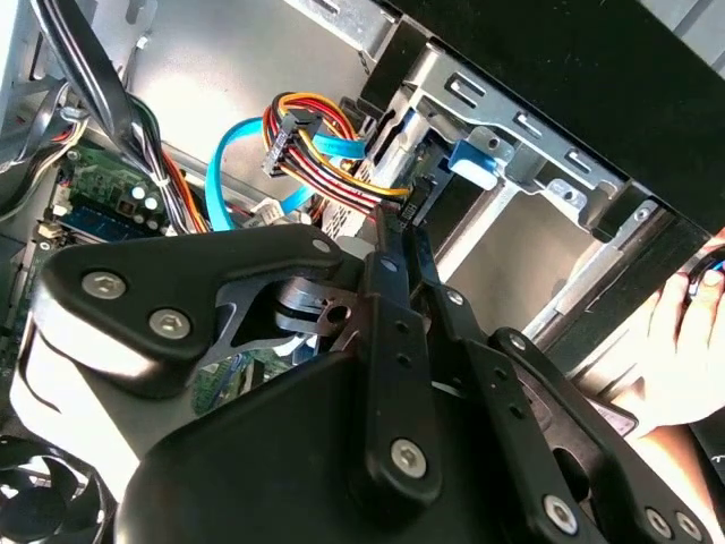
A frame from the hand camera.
Q1. Given pixel x=561, y=399 and pixel x=384, y=498, return the one closer to the camera.
A1. Going with pixel x=384, y=498.

Q2. Give an estimate of the distance between pixel x=111, y=270 and pixel x=418, y=357. Roughly is fine.
A2. Looks like 6 cm.

Q3. Of the two, pixel x=133, y=382 and pixel x=501, y=70, which is closest to the camera?
A3. Pixel x=133, y=382, I think.

Q4. For this image, determine the depth of pixel x=111, y=270. Roughly is fine.
A4. Depth: 7 cm.

Q5. Checking: how far is pixel x=83, y=336 from my camera right now? Roughly is fine.
A5. It's roughly 7 cm from the lens.

Q6. Is pixel x=418, y=357 less than 5 cm out from the lens?
A6. No

Q7. Give an estimate of the distance between pixel x=83, y=336 and pixel x=133, y=382. Roughly is fine.
A7. Around 1 cm.

